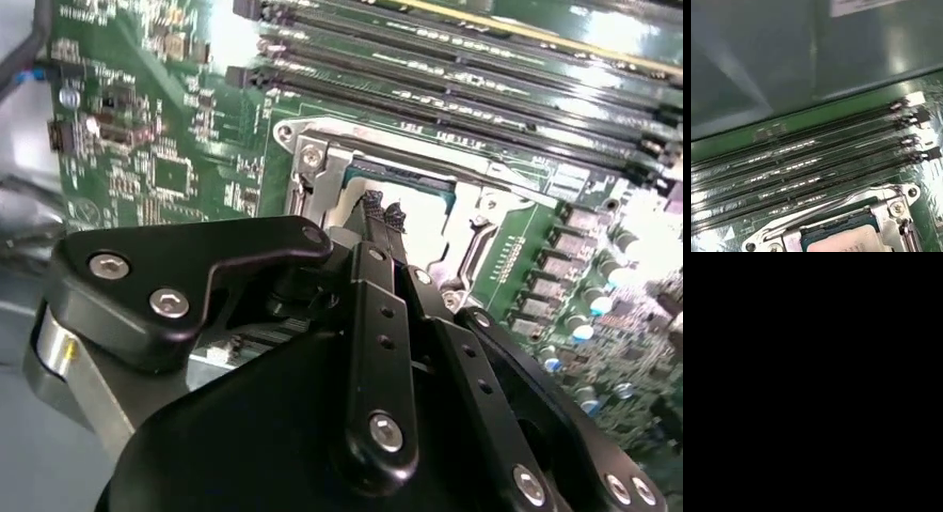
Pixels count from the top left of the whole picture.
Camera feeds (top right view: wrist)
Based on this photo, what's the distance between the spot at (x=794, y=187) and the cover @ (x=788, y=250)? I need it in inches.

roughly 1.3 inches

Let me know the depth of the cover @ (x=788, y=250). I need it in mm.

Estimated at 163 millimetres.

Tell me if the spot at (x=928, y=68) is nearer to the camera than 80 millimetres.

no

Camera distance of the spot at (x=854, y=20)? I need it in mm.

About 84 millimetres.

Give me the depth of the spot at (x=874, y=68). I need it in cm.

14.3 centimetres.

